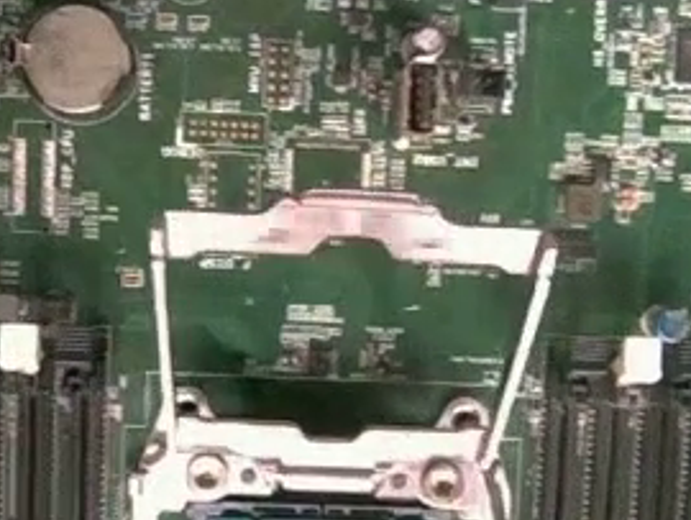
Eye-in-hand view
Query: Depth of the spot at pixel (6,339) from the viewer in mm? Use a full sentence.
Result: The depth of the spot at pixel (6,339) is 184 mm.
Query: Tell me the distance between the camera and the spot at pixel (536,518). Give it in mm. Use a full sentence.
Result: From the viewpoint of this photo, the spot at pixel (536,518) is 207 mm away.
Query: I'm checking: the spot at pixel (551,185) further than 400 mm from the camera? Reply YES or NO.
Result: NO
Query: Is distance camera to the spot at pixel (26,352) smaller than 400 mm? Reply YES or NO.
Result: YES
